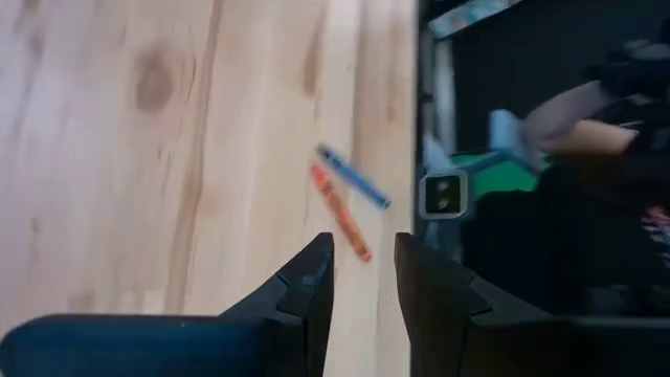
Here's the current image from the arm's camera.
1. Tell which is farther away: the surface at (446, 342) or the surface at (450, 89).
A. the surface at (446, 342)
B. the surface at (450, 89)
B
2. Need to know if the surface at (476, 25) is further from the camera than the surface at (36, 204).
A. No
B. Yes
B
3. What distance is the surface at (478, 34) from the camera at?
A. 208.3 cm
B. 105.4 cm
A
4. Find the depth of the surface at (311, 137).
A. 11.4 cm
B. 38.8 cm
C. 25.8 cm
D. 17.2 cm
C
5. how far away is the surface at (62, 273) from the camera in this shot
A. 28.6 cm
B. 56.0 cm
C. 14.7 cm
C
6. Q: distance between the surface at (450, 89) and the surface at (446, 342)?
A. 235.4 cm
B. 39.0 cm
C. 129.2 cm
D. 71.0 cm
A
